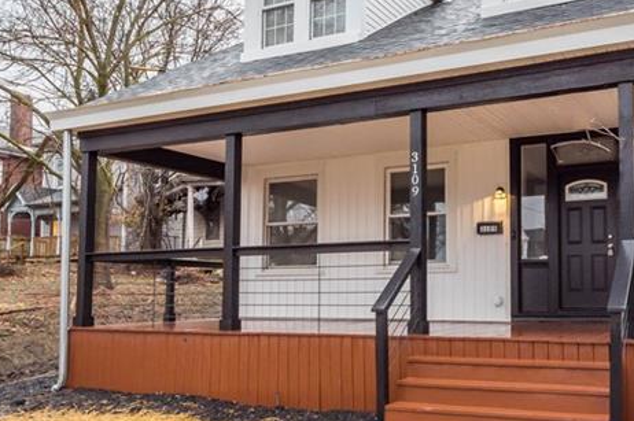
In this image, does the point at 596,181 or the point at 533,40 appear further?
the point at 596,181

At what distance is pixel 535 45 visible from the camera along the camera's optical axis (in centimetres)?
539

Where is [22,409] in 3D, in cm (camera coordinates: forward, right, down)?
(747, -289, 201)

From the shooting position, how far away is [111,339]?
8017 millimetres

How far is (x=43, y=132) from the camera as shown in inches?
596

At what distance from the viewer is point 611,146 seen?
735 centimetres

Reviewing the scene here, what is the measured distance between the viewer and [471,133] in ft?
25.6

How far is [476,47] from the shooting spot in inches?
224

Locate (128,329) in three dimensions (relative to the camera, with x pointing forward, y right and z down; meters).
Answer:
(8.10, -2.05, 1.34)

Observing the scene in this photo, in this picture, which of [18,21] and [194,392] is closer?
[194,392]

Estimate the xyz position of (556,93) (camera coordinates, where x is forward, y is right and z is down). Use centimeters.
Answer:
(552, 208, -102)

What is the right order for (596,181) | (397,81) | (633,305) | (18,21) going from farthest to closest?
(18,21) → (596,181) → (397,81) → (633,305)

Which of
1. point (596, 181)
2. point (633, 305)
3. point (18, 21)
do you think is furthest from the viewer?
point (18, 21)

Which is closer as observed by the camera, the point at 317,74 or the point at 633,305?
the point at 633,305

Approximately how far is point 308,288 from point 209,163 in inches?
94.1

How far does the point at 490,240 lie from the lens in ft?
26.0

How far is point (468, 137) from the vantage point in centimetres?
798

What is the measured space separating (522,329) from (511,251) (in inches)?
66.2

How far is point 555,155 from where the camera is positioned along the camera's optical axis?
7.71m

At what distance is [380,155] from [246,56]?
2.18m

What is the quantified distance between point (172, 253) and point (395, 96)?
3.31 metres

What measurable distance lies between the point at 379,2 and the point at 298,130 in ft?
6.97

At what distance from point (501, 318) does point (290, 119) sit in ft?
11.1
